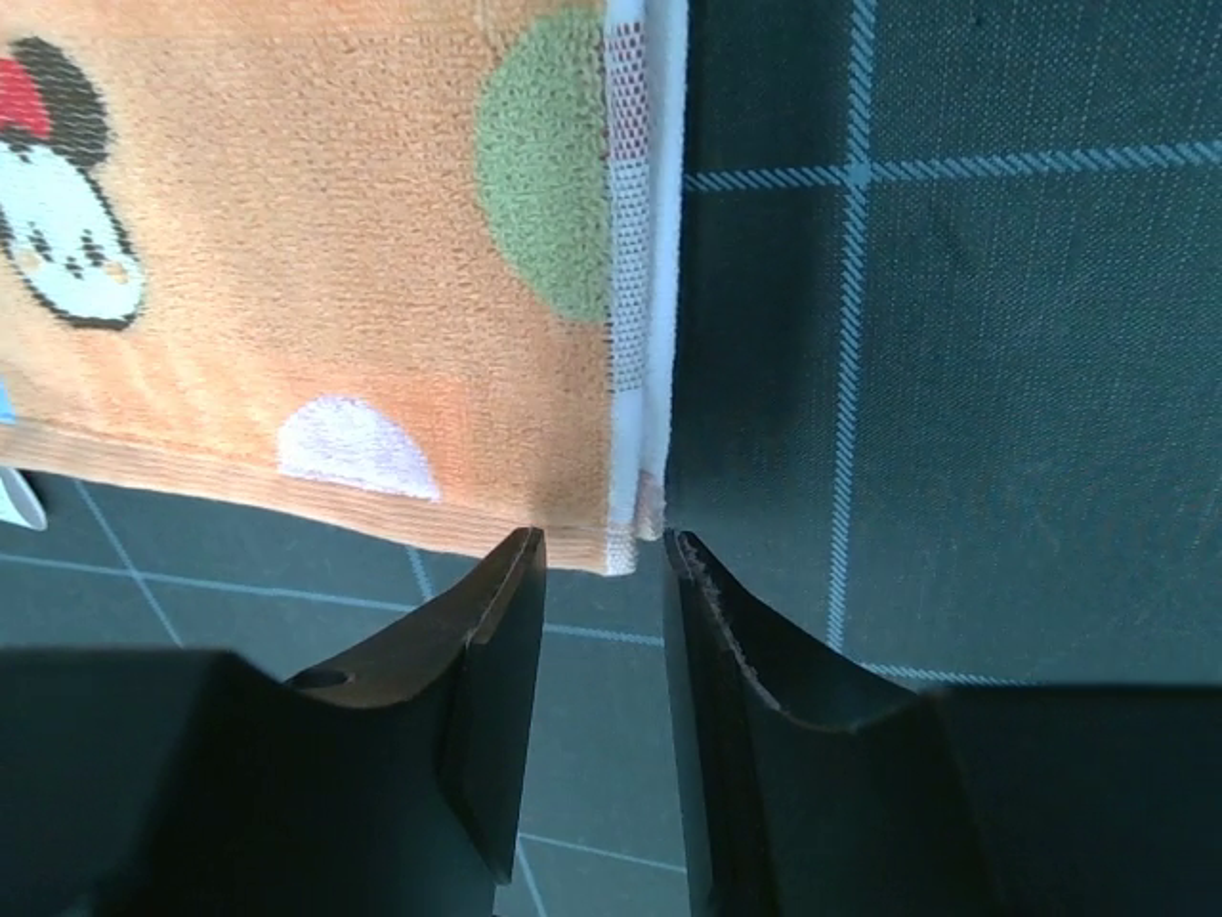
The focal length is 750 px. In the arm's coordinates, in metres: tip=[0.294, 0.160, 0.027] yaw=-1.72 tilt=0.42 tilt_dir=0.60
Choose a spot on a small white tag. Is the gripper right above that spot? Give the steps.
Small white tag: pixel (20, 501)
Spot straight below the gripper: (607, 532)
Offset right in the image ≈ -0.191 m
Offset up in the image ≈ -0.038 m, ignoring height (the point only appears above the landing spot because of the viewpoint)
Image right, in the arm's axes = (cos(yaw), sin(yaw)) = (cos(-1.72), sin(-1.72)) = (-0.149, -0.989)
Image up, in the arm's axes = (-sin(yaw), cos(yaw)) = (0.989, -0.149)
Move = offset right × image right + offset up × image up = -0.191 × (-0.149, -0.989) + (-0.038) × (0.989, -0.149) = (-0.009, 0.195) m
New position = tip + move = (0.294, 0.160) + (-0.009, 0.195) = (0.285, 0.355) m
Length of the move = √((-0.009)² + 0.195²) = 0.195 m
Lined up (within 0.02 m)? 0.195 ≥ 0.02, so no
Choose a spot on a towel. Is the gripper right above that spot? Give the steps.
Towel: pixel (340, 258)
Spot straight below the gripper: (607, 532)
Offset right in the image ≈ -0.052 m
Offset up in the image ≈ 0.052 m
Image right, in the arm's axes = (cos(yaw), sin(yaw)) = (cos(-1.72), sin(-1.72)) = (-0.149, -0.989)
Image up, in the arm's axes = (-sin(yaw), cos(yaw)) = (0.989, -0.149)
Move = offset right × image right + offset up × image up = -0.052 × (-0.149, -0.989) + 0.052 × (0.989, -0.149) = (0.059, 0.044) m
New position = tip + move = (0.294, 0.160) + (0.059, 0.044) = (0.353, 0.204) m
Length of the move = √(0.059² + 0.044²) = 0.074 m
Lined up (within 0.02 m)? 0.074 ≥ 0.02, so no
